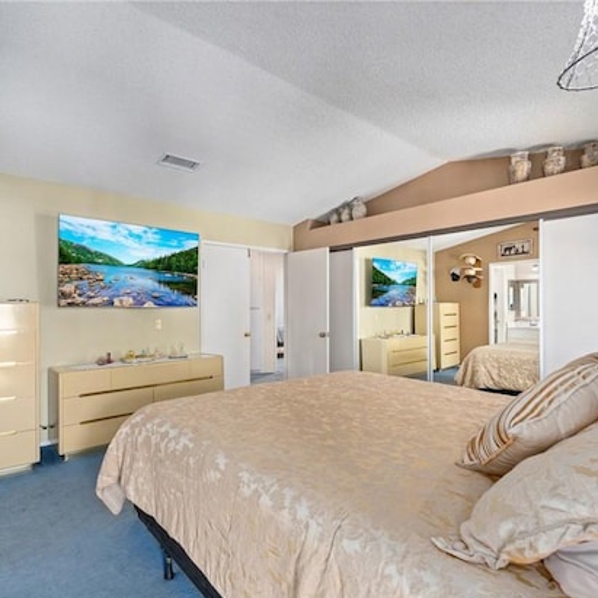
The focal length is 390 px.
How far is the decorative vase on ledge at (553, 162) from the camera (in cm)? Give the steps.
Opposite edges: (554, 145), (554, 174)
True size ≈ 24.7 cm
Apparent size = 174 − 145 = 29 px
Depth = focal length × true size / apparent size = 390 × 24.7 / 29 = 332.2 cm
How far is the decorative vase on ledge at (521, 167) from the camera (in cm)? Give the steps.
Opposite edges: (519, 151), (519, 182)
True size ≈ 28.2 cm
Apparent size = 182 − 151 = 31 px
Depth = focal length × true size / apparent size = 390 × 28.2 / 31 = 354.8 cm
